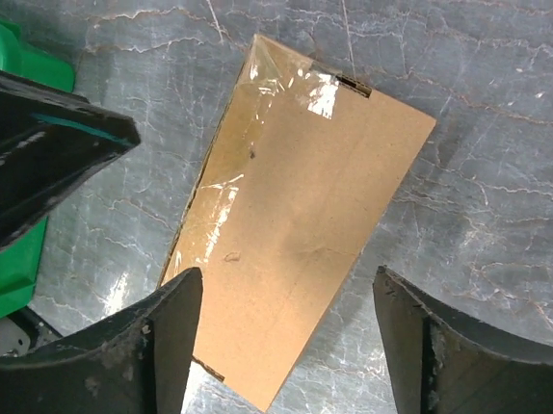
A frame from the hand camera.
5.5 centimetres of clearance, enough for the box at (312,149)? No
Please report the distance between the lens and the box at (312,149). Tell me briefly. About 17.4 centimetres from the camera.
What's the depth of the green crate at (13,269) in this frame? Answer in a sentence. Its depth is about 30.1 centimetres.
